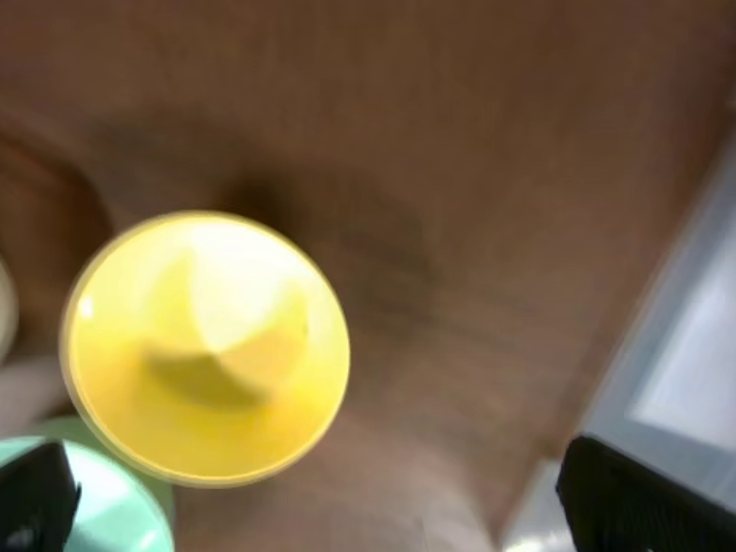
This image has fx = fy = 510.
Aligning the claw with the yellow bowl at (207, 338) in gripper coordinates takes 5.7 cm left and 6.4 cm down.
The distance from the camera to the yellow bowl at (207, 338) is 25.6 cm.
